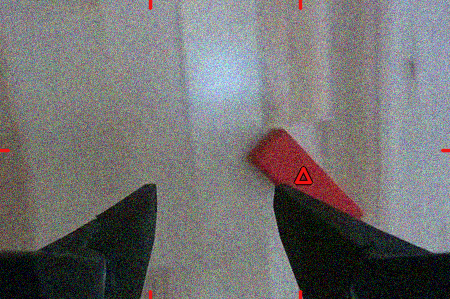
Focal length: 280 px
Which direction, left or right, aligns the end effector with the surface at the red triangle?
Right.

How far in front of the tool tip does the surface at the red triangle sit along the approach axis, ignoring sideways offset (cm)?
5 centimetres.

